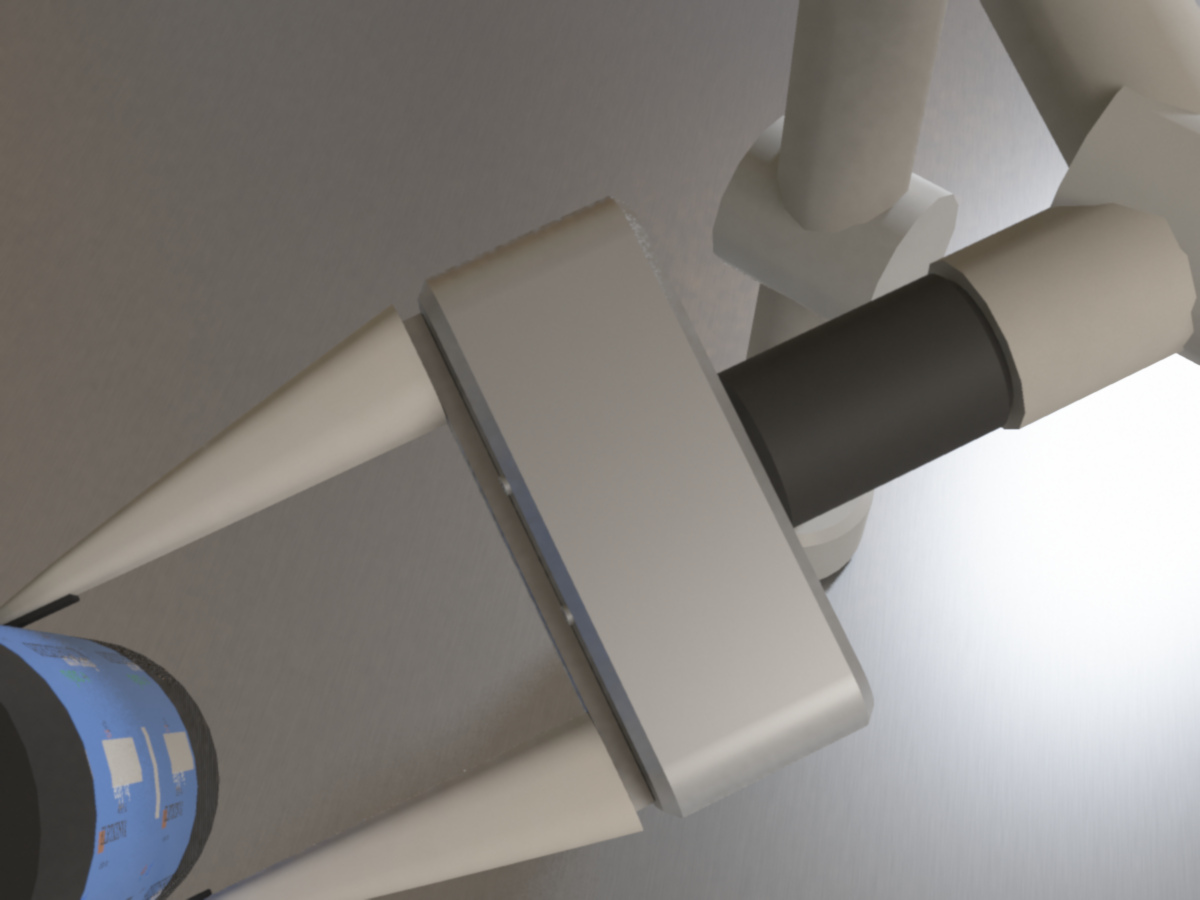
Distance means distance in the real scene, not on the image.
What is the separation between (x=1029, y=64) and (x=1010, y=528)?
1.202 ft

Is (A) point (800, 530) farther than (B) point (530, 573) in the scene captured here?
Yes

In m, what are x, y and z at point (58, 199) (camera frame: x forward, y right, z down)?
(0.905, -0.272, -0.126)

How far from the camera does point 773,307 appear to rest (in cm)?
68.4

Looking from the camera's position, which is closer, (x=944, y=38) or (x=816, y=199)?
(x=816, y=199)

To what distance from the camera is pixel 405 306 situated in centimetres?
87.2

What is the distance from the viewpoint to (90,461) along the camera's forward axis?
795mm

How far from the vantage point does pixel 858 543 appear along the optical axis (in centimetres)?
78.3

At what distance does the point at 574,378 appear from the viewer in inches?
16.75

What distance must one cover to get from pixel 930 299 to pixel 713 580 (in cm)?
8.9

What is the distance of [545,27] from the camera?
40.40 inches

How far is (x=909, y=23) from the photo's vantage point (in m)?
0.566

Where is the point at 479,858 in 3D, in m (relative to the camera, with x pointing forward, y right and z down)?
(0.422, -0.028, 0.096)

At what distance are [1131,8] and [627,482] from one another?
0.178 metres

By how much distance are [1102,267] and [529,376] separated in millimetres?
142

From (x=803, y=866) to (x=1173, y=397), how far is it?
324 mm

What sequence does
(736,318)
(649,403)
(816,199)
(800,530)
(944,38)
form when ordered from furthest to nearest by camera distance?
(944,38), (736,318), (800,530), (816,199), (649,403)

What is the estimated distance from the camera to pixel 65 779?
11.92 inches

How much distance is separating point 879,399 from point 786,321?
0.826 feet

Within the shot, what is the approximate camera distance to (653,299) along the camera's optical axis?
1.408 feet

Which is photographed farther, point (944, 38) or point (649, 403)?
point (944, 38)

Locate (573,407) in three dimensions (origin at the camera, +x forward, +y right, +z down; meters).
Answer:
(0.424, -0.006, -0.010)

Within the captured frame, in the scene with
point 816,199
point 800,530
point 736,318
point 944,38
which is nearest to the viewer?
point 816,199
